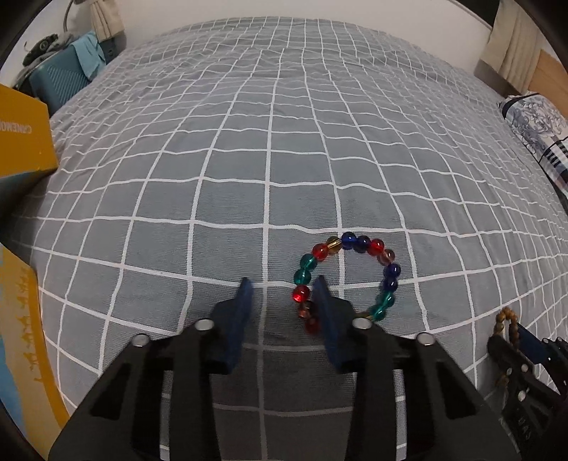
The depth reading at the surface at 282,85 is 28.3 cm.
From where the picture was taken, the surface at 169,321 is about 10.0 cm away.
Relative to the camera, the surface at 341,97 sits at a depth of 26.5 cm.
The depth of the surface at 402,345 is 6.5 cm.
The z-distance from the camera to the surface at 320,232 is 13.3 cm.
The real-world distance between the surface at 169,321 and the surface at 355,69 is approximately 54.6 cm.
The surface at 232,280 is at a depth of 11.6 cm.
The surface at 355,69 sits 37.0 cm from the camera.
